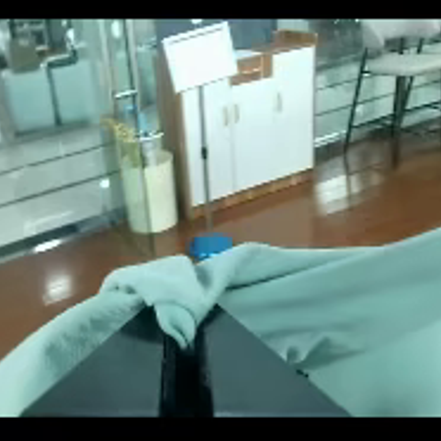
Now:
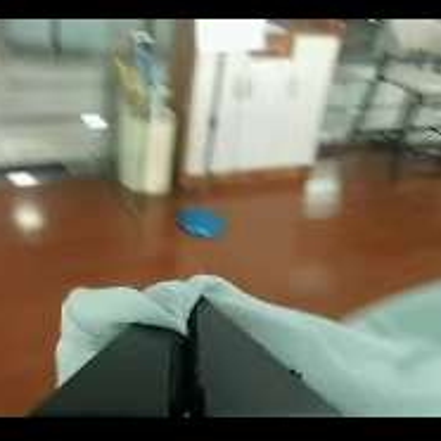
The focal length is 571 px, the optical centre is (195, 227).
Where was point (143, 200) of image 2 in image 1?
[151, 239]
